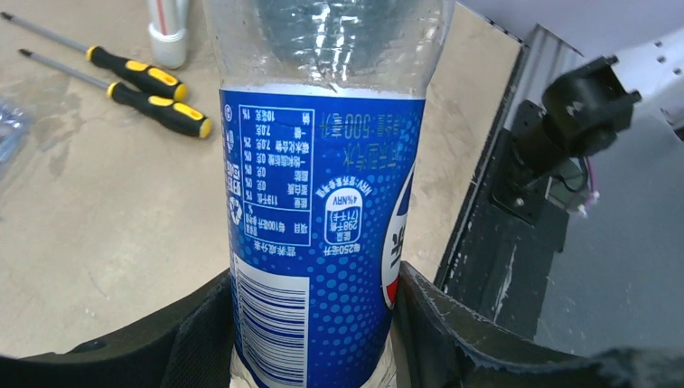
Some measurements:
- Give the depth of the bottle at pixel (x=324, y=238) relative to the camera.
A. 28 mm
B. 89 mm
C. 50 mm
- B.
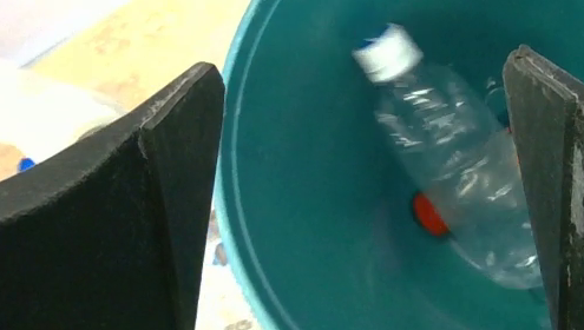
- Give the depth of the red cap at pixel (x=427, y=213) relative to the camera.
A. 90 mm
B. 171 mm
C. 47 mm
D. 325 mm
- D.
